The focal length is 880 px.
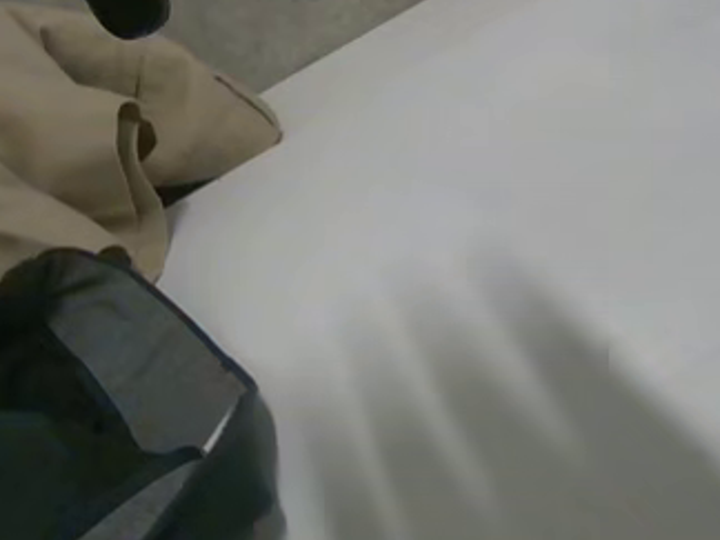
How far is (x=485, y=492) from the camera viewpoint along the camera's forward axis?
0.736 ft

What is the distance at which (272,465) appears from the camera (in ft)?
0.924

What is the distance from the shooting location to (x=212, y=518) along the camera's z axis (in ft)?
0.742

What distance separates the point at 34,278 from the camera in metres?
0.387

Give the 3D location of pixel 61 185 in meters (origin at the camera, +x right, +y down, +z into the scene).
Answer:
(-0.147, -0.043, 0.452)

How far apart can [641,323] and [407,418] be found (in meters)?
0.075

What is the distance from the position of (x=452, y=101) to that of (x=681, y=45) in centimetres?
13.1

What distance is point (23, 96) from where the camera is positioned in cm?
46.1

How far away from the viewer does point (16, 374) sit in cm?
36.6

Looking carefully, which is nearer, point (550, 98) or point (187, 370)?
point (187, 370)

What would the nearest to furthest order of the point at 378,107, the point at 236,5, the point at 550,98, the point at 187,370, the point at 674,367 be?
the point at 674,367 → the point at 187,370 → the point at 550,98 → the point at 378,107 → the point at 236,5

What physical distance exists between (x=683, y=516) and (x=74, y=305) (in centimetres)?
28.7

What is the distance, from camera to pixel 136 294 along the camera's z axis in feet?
1.252

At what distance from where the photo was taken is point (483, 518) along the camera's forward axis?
0.218 meters

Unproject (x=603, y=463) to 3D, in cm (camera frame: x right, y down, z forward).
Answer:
(6.0, 4.8, 21.1)

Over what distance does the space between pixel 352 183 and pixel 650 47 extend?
0.523 ft

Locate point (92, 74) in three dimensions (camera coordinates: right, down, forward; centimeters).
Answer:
(-16.5, -12.3, 56.1)

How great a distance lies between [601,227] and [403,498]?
0.118m

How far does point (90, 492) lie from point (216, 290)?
0.185 meters

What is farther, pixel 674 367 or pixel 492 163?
pixel 492 163

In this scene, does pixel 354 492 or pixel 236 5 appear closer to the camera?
pixel 354 492

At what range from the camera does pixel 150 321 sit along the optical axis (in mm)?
371

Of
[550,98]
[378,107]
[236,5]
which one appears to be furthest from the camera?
[236,5]
